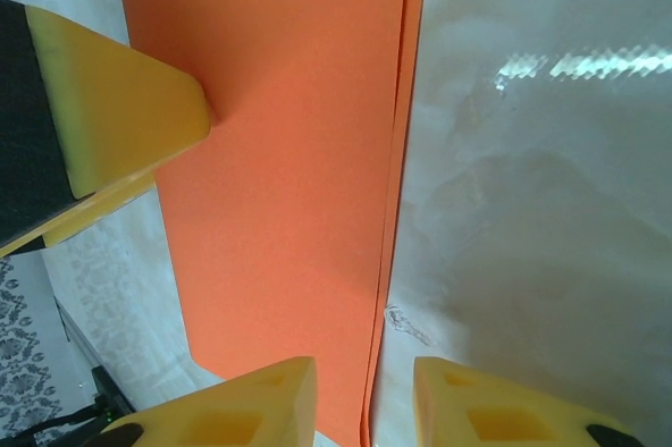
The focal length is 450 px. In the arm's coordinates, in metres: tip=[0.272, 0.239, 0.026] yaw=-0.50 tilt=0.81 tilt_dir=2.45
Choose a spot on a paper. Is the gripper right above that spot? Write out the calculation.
Paper: at (285, 136)
Going straight down, the gripper lands at: (421, 342)
Offset right in the image ~ -0.044 m
Offset up in the image ~ 0.045 m
Image right, in the arm's axes = (cos(yaw), sin(yaw)) = (cos(-0.50), sin(-0.50)) = (0.878, -0.479)
Image up, in the arm's axes = (-sin(yaw), cos(yaw)) = (0.479, 0.878)
Move = offset right * image right + offset up * image up = -0.044 * (0.878, -0.479) + 0.045 * (0.479, 0.878) = (-0.017, 0.061) m
Goal = tip + move = (0.272, 0.239) + (-0.017, 0.061) = (0.255, 0.300) m
Distance to move = sqrt((-0.017)**2 + 0.061**2) = 0.063 m
Lined up (within 0.02 m)? 0.063 >= 0.02, so no
